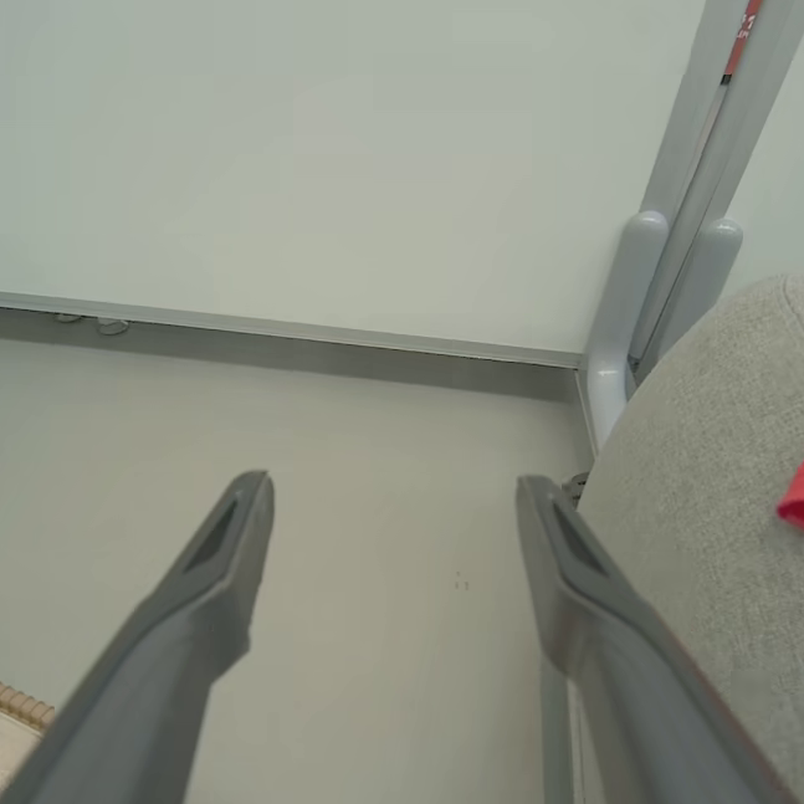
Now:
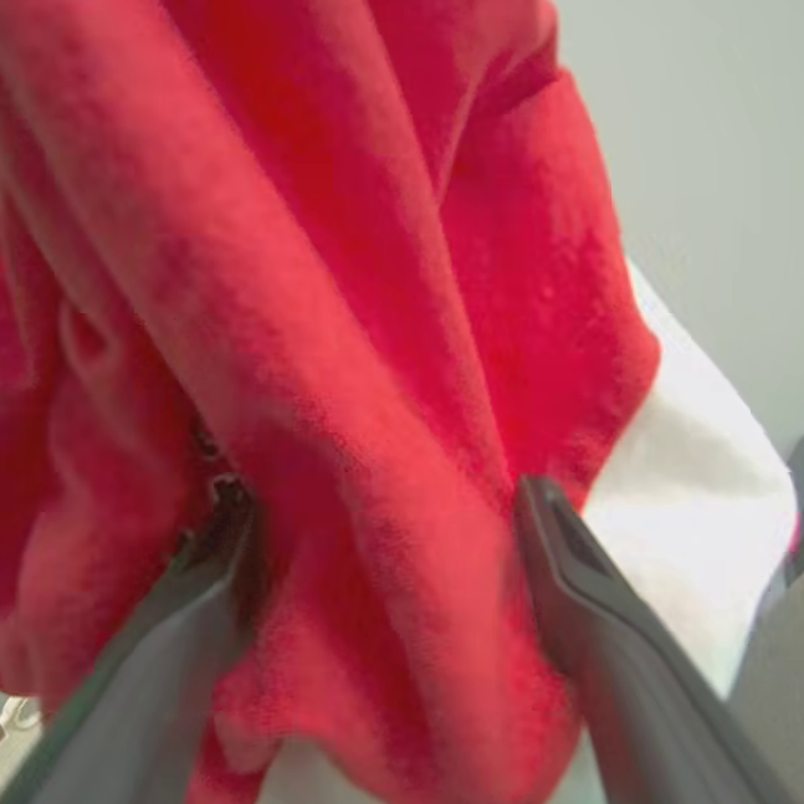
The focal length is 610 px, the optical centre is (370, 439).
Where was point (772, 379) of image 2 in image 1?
[580, 155]
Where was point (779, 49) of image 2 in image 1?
out of view
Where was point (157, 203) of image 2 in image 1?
out of view
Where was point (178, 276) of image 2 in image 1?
out of view
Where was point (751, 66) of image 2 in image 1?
out of view
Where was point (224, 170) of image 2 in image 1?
out of view
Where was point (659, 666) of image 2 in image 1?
on the gripper
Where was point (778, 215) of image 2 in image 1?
out of view
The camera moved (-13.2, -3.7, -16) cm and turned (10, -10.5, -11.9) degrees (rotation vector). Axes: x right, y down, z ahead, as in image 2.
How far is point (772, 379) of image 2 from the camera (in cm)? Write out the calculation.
Same point in image 1: (580, 155)
Lens distortion: small
Without the rotation = (580, 155) rotated by (-10, 10.5, 11.9) degrees = (744, 317)
Shift in y = 317 - 379 = -62 px
Pixels from centre = 317 - 439 = -122 px
Depth = (focal length × move down - pixels from centre × move ahead) / shift = (610 × (-3.7) - (-122) × (-16)) / (-62) = (-2257 - 1952) / (-62) = -4209 / (-62) = 67.9 cm
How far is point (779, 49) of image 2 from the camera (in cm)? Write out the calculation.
Same point in image 1: out of view, so can't triangulate
Depth ≈ 53.5 cm
